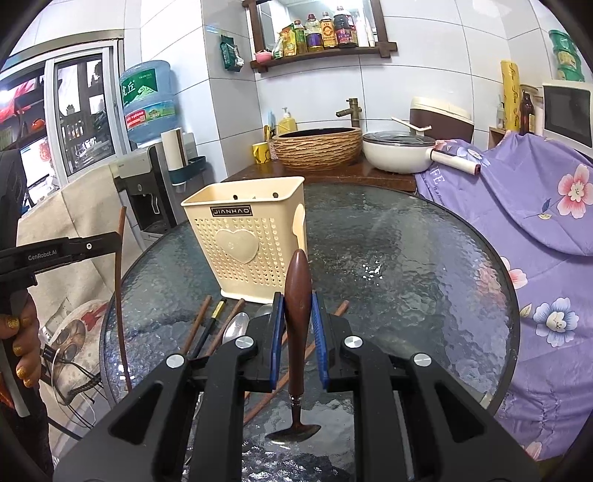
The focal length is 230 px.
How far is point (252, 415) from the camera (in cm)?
17.3
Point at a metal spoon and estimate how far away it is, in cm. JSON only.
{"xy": [237, 327], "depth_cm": 25.2}
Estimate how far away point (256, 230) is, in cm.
24.3
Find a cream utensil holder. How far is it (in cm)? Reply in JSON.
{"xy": [248, 226], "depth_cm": 24.3}
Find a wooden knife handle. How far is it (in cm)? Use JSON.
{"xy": [297, 287], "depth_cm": 11.9}
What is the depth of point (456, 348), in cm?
19.5
